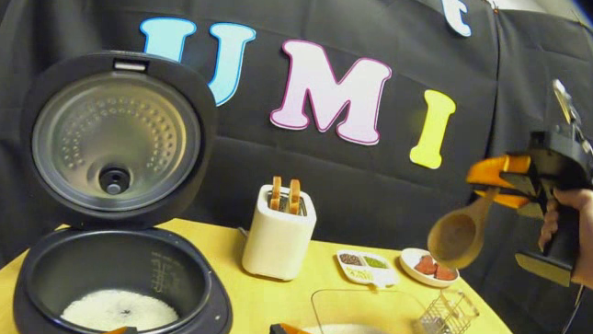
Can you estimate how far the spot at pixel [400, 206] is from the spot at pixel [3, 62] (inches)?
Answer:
54.9 inches
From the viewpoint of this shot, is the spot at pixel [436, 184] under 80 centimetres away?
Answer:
no
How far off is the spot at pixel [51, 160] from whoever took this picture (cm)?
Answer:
25.7 centimetres
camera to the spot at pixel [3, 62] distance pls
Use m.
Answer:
0.512 metres
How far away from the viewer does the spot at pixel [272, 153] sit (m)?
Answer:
0.821 metres
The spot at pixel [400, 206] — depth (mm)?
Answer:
939 millimetres
